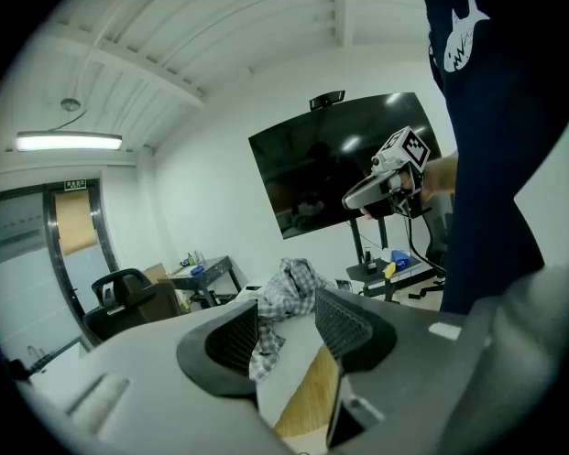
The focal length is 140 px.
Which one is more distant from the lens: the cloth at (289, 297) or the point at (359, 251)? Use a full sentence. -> Seen from the camera, of the cloth at (289, 297) and the point at (359, 251) the further one is the point at (359, 251).
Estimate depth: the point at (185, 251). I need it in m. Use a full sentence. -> The z-distance from the camera to the point at (185, 251) is 1.779 m.
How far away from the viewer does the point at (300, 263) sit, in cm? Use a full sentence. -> From the lens, the point at (300, 263) is about 39.6 cm away.
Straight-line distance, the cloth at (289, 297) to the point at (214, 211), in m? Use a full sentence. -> In the real scene, the cloth at (289, 297) and the point at (214, 211) are separated by 1.481 m, point to point.
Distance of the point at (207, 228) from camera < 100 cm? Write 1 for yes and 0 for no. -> 0
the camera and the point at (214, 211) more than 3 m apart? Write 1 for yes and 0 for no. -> 0
